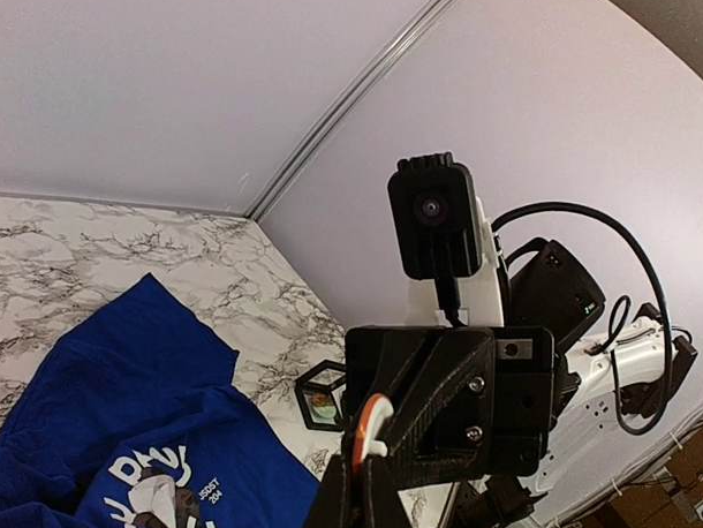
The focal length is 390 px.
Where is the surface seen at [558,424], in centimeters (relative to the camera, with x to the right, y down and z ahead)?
(27.5, 21.3, 43.6)

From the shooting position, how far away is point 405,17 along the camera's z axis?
0.737 metres

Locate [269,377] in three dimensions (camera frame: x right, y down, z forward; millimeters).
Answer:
(-117, 160, 527)

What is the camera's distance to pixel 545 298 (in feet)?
0.719

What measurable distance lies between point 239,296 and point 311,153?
15.96 inches

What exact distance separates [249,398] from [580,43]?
89.7cm

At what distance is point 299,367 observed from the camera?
594 millimetres

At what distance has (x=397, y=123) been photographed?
800mm

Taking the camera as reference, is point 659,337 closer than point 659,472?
Yes

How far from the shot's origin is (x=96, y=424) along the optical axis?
0.933 ft

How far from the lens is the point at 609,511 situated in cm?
149.0

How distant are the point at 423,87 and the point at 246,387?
0.684 metres

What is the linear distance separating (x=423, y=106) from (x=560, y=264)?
2.134 feet

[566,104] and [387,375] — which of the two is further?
[566,104]

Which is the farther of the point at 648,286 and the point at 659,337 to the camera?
the point at 648,286

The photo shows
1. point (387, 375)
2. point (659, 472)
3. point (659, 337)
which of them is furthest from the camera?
point (659, 472)

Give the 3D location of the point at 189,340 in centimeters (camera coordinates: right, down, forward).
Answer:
(-20.6, 9.7, 45.9)

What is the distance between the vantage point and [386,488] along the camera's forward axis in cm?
7.3

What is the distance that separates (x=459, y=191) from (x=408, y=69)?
75.1 cm

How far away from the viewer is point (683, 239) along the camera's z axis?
1.852 feet

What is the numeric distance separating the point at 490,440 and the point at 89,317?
0.414 m

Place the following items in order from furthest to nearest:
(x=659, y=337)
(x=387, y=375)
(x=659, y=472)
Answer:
1. (x=659, y=472)
2. (x=659, y=337)
3. (x=387, y=375)

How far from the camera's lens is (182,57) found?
18.76 inches
